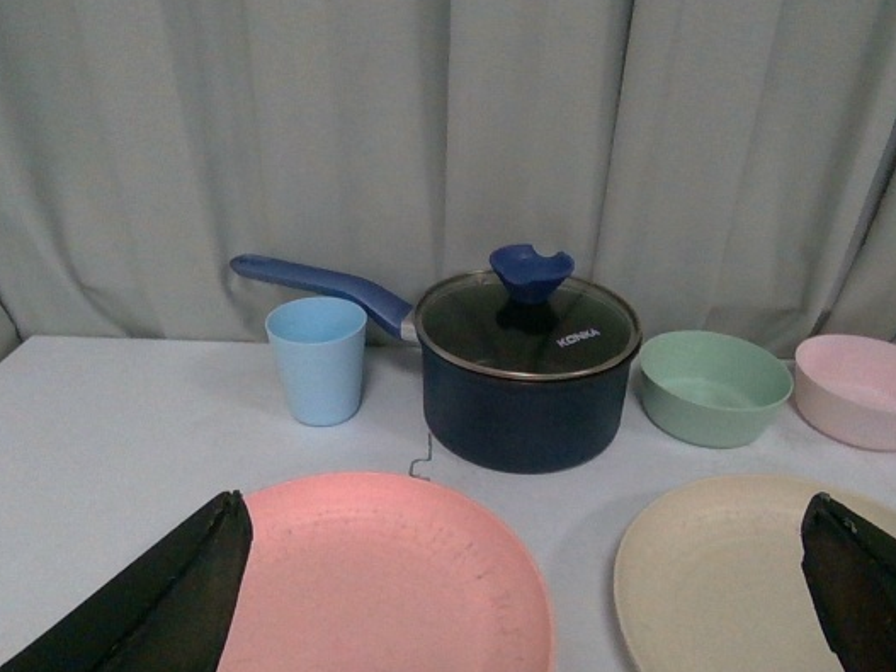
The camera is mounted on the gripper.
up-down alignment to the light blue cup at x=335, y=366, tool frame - down 19.2 cm
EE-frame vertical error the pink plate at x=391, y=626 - down 25.1 cm
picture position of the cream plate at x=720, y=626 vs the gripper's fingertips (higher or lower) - lower
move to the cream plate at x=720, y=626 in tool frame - right 14.3 cm / down 25.2 cm / forward 17.4 cm
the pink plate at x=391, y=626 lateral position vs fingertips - left 4.1 cm
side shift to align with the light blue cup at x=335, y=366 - left 9.4 cm
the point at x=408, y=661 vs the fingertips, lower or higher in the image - lower
